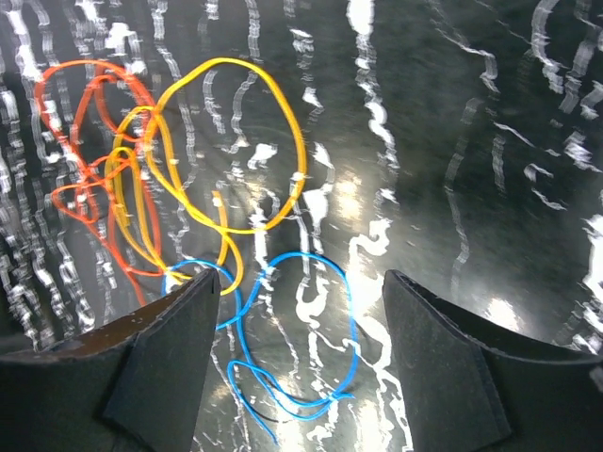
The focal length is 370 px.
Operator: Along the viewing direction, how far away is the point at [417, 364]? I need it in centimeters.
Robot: 10.7 centimeters
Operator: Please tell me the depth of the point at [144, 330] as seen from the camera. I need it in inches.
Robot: 3.4 inches
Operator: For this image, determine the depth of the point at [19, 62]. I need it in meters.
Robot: 0.340 meters
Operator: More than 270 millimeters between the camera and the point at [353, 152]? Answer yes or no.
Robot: no
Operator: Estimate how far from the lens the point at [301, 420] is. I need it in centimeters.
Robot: 28.2 centimeters
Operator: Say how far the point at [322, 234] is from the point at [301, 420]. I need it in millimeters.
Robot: 152 millimeters
